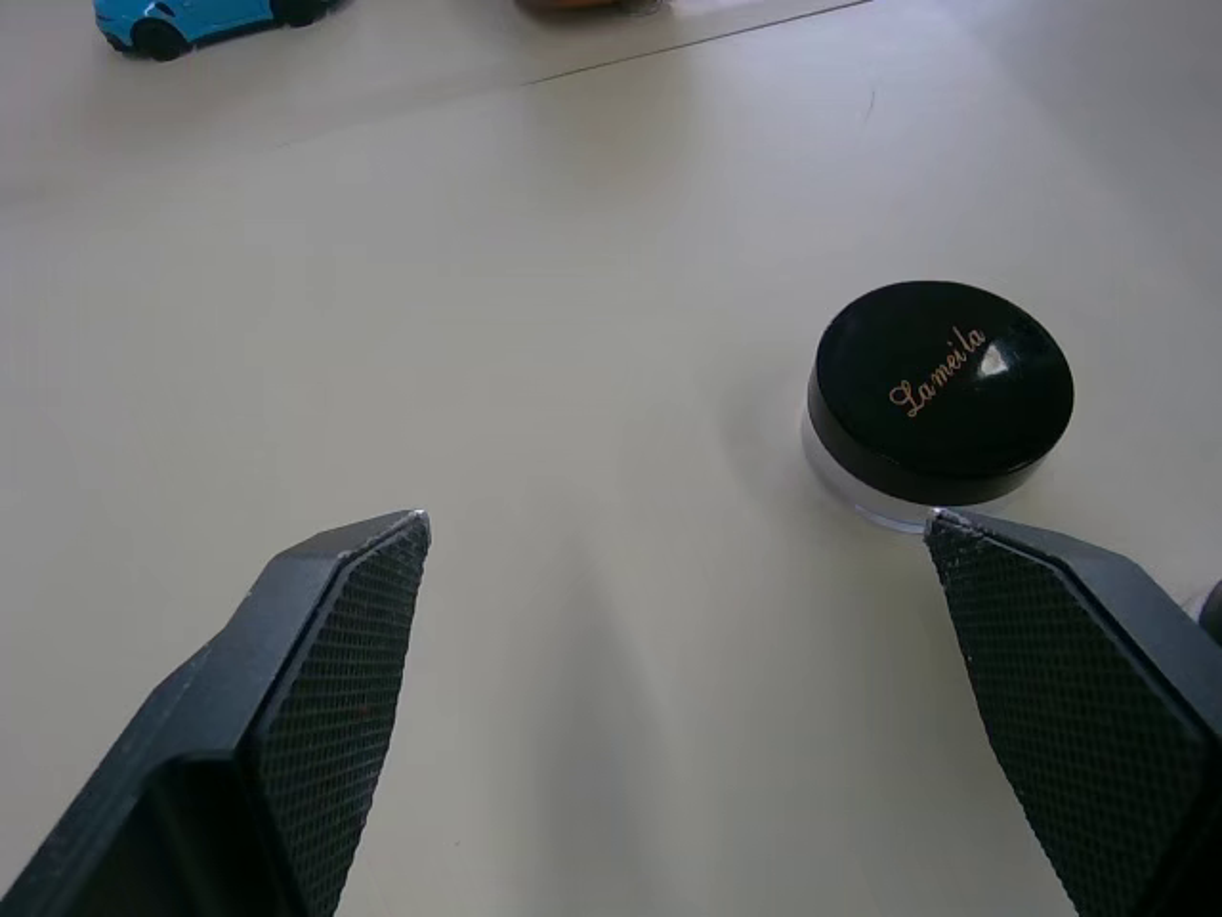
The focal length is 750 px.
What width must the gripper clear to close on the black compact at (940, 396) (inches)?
2.0 inches
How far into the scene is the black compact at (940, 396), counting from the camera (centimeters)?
15.2 centimeters
